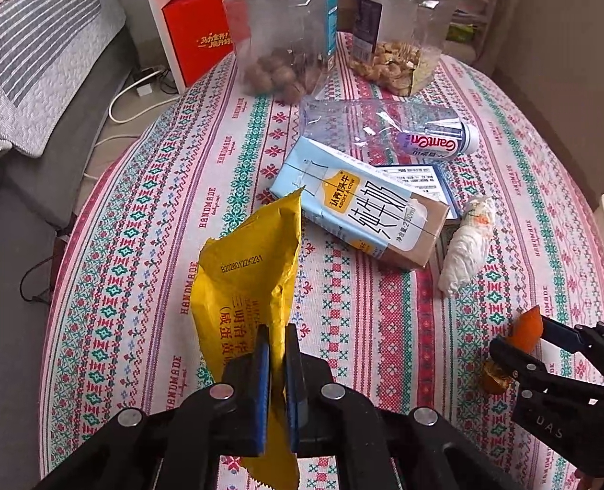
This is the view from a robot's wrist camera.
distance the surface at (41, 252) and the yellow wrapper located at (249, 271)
56cm or so.

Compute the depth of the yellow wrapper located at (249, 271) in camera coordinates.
Estimated at 12cm.

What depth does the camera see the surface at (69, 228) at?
The depth is 50cm.

